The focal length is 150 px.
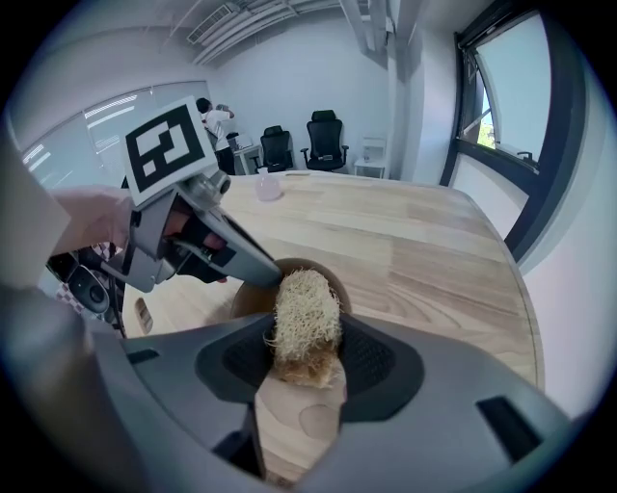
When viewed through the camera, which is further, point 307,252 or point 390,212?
point 390,212

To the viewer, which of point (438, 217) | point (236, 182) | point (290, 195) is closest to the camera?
point (438, 217)

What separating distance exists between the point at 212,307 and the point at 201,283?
0.06m

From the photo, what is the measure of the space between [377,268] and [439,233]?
0.18 meters

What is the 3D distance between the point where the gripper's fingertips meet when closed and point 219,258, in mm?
78

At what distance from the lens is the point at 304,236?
282mm

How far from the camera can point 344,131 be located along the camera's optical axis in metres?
1.82

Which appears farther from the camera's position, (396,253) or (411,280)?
(396,253)

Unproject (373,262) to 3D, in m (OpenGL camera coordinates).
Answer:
(0.101, -0.029, -0.218)

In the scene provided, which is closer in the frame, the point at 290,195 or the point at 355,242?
the point at 355,242

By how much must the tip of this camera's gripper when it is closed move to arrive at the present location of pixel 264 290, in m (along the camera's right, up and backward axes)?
(-0.041, 0.003, -0.043)

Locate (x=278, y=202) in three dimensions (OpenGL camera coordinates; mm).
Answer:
(-89, 120, -405)

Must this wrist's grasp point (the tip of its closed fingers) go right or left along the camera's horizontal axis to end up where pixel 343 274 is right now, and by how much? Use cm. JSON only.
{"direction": "right", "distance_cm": 5.8}

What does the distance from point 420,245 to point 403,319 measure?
0.15 metres

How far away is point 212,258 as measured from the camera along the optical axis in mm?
105

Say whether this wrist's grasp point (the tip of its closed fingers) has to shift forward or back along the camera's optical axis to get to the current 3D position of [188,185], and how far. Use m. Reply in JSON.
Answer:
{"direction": "back", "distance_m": 0.021}

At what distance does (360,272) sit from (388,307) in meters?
0.06

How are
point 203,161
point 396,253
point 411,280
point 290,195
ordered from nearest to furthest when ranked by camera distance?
point 203,161, point 411,280, point 396,253, point 290,195

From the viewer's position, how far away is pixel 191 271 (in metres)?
0.14

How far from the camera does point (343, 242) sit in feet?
0.84

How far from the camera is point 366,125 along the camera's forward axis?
1648 mm

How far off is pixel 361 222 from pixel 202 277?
11.36 inches

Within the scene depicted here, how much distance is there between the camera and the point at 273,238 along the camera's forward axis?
289 mm

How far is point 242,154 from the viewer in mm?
2198

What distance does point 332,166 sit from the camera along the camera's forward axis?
181.8cm

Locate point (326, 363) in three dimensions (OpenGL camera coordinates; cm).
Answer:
(1.0, -7.1, -7.2)

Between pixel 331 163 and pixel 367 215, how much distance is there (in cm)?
190.1
